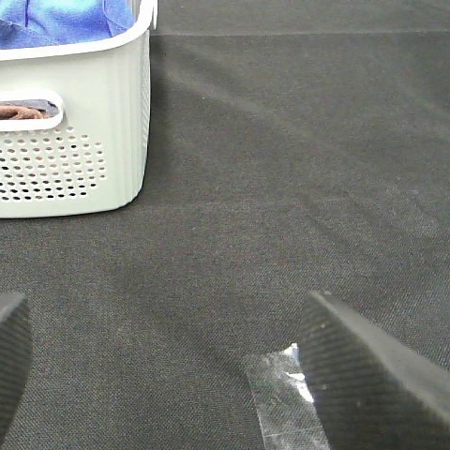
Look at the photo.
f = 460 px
Is the separation between the grey basket near (27, 159) and the tool tip below 0.66 metres?
Options: Yes | No
Yes
Is the brown cloth near (9, 112) less than 0.6 metres away from the gripper tips or not?
Options: No | Yes
Yes
